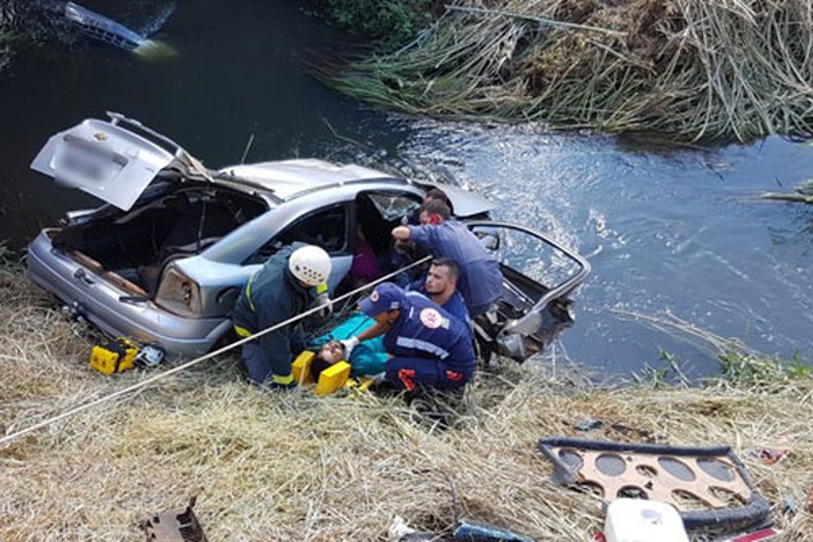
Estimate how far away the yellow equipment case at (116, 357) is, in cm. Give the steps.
Edge pixels: (89, 363), (139, 349)
Physical size: about 36.1 cm
Size in the image = sqrt((139 - 89)^2 + (363 - 349)^2) = 52 px
Focal length: about 890 px
Depth = focal length * physical size / size in the image = 890 * 36.1 / 52 = 617.9 cm
